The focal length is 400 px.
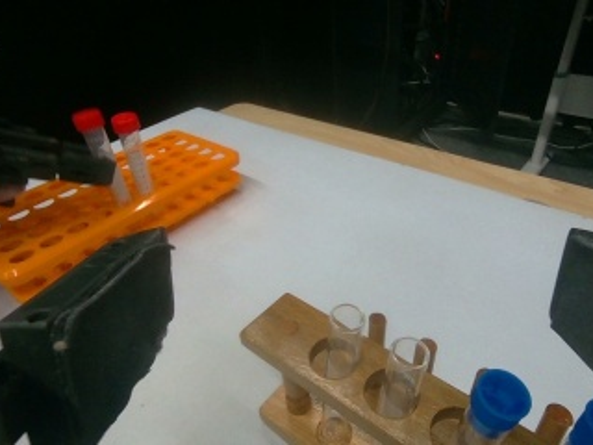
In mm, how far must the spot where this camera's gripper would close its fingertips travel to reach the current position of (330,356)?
80

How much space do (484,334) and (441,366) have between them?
0.044m

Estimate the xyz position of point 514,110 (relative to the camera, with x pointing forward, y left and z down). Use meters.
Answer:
(2.012, -1.128, -0.581)

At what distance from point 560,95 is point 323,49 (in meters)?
0.920

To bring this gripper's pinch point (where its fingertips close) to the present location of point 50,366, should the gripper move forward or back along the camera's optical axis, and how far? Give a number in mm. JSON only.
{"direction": "back", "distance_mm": 53}

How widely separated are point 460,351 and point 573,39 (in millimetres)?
1523

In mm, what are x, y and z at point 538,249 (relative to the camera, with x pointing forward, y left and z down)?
(348, -217, 24)

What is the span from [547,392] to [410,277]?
126mm

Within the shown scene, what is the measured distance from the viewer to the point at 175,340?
30.5cm

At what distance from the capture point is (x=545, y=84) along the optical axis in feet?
6.113

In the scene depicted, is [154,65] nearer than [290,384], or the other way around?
[290,384]

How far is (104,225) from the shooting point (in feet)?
1.160

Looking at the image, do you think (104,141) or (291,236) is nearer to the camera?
(104,141)

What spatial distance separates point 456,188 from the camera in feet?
1.437

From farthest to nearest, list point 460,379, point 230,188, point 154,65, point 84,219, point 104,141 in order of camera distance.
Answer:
1. point 154,65
2. point 230,188
3. point 84,219
4. point 104,141
5. point 460,379

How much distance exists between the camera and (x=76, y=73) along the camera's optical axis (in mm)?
1161

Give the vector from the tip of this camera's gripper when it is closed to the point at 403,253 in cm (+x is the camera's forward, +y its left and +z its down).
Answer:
(24.9, -8.1, 2.1)

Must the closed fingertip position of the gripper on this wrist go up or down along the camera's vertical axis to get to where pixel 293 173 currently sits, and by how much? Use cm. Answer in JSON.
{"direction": "up", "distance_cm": 6.7}

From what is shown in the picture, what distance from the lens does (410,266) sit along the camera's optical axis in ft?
1.135

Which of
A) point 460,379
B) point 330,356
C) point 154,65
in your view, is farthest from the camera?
point 154,65

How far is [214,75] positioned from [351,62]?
0.539 m

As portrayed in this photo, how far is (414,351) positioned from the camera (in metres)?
0.156

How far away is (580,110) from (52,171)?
173.2 cm

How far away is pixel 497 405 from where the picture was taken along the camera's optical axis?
121mm

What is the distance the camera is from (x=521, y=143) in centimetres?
181.9

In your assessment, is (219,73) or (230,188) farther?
(219,73)

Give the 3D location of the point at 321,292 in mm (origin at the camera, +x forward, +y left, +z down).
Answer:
(332, -21, 57)
